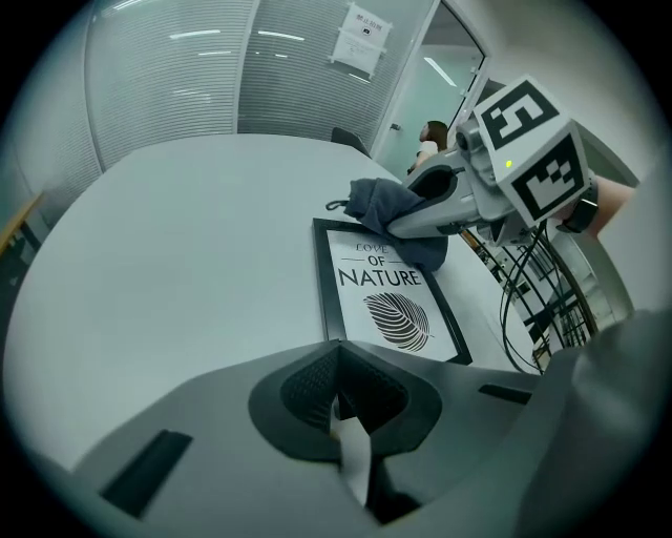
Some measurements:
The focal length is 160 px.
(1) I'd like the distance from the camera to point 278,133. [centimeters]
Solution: It's about 86.7 centimeters away.
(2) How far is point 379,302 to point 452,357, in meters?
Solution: My estimate is 0.101 meters.
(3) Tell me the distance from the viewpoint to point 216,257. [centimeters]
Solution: Point 216,257 sits about 13.8 centimeters away.
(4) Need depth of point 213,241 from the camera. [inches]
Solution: Depth: 5.9 inches.
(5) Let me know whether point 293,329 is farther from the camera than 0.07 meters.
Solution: yes
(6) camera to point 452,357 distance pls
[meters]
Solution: That's 0.131 meters.
